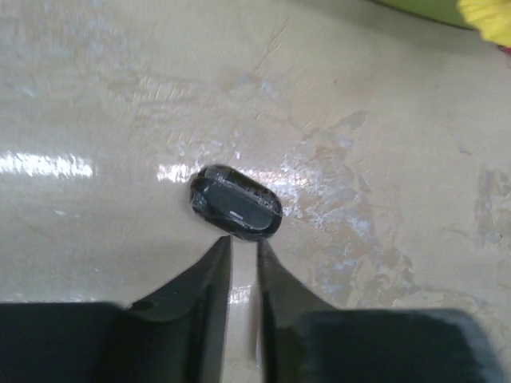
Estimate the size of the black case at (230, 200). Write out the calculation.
True span ~ 6.6 cm
Edges: (191, 179), (278, 226)
Span in the image = sqrt((278 - 191)**2 + (226 - 179)**2) = 99 px
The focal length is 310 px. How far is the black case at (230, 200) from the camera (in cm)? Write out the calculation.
Depth = focal length * true span / span in the image = 310 * 6.6 / 99 = 20.7 cm
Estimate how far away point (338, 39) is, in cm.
25.9
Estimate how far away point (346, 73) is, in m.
0.261
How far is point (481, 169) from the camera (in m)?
0.312
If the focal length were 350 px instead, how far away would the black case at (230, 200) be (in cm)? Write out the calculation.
Depth = focal length * true span / span in the image = 350 * 6.6 / 99 = 23.3 cm
